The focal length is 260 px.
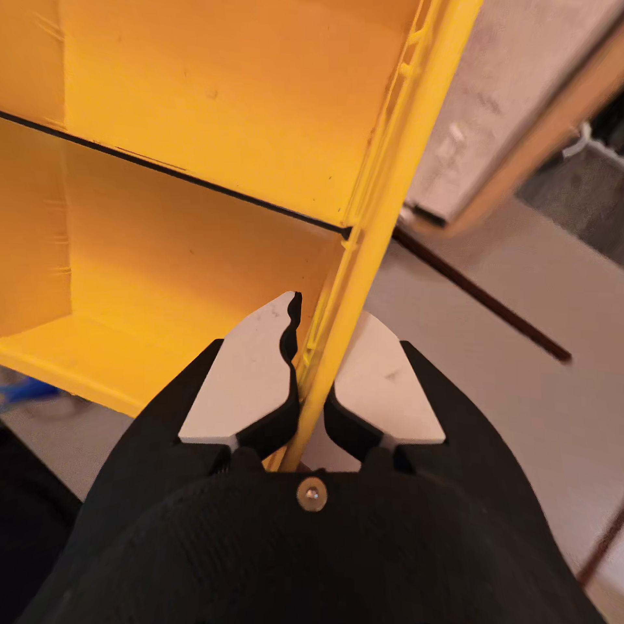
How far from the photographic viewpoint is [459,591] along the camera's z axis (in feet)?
0.129

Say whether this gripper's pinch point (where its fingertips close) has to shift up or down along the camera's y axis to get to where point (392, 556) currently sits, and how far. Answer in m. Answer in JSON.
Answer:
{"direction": "down", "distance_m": 0.048}

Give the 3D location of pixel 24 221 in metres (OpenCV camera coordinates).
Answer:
(-0.179, -0.056, 0.163)

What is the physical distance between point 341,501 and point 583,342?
20.25 inches

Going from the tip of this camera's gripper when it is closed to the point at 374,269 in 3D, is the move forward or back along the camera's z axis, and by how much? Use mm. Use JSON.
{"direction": "back", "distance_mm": 70}

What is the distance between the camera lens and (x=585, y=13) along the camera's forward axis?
169 mm

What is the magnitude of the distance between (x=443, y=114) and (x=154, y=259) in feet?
0.901

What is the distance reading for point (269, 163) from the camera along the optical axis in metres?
0.154

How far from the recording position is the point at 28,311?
17.9 cm

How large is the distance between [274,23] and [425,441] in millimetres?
202

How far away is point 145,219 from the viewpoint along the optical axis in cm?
17.8

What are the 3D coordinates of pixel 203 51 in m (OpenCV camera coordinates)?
(-0.060, -0.144, 0.145)

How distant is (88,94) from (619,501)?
70.2cm

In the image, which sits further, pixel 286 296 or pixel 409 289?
pixel 409 289

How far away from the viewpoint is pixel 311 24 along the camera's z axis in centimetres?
13.5

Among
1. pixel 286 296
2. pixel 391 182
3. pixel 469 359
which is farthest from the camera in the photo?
pixel 469 359

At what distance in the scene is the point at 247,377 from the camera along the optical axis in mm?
80

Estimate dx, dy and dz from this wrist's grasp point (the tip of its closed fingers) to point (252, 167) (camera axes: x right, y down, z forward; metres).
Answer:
(-0.036, -0.078, 0.011)

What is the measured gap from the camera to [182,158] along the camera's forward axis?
6.35 inches

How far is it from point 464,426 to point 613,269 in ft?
1.775

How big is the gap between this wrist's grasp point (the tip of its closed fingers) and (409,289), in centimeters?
29.7

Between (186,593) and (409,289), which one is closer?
(186,593)

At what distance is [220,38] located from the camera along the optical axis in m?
0.143

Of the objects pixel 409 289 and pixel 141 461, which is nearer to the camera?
pixel 141 461

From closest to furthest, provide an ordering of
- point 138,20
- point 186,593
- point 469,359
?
point 186,593, point 138,20, point 469,359

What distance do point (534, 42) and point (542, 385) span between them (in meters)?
0.392

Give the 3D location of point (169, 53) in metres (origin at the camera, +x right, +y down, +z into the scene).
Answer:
(-0.080, -0.146, 0.148)
